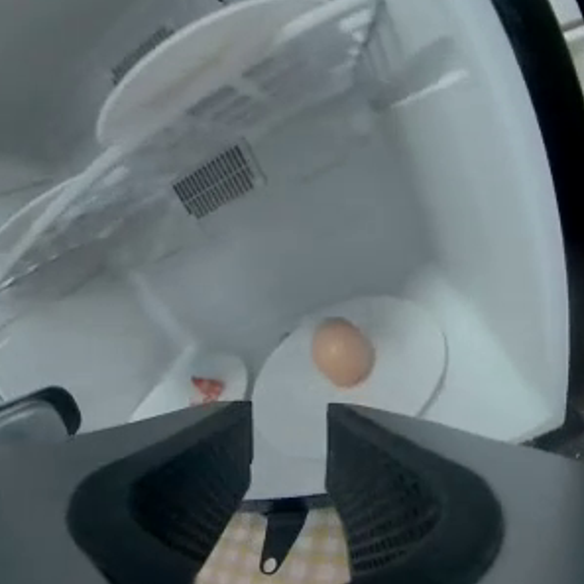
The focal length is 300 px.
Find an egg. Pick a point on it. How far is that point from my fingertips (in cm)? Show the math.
Where the fingertips would meet: at (266, 400), depth: about 10.7 cm
Egg: at (341, 349), depth: about 20.2 cm
Forward = object depth - fingertip depth = 20.2 - 10.7 = 9.5 cm
Right of the fingertips: about 4.7 cm
Down from the fingertips: about 1.0 cm
Straight-line distance = sqrt(forward^2 + right^2 + down^2) = sqrt(9.5^2 + 4.7^2 + 1.0^2) = 10.6 cm
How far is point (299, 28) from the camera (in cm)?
10.1
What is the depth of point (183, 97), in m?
0.12
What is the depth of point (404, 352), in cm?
20.5
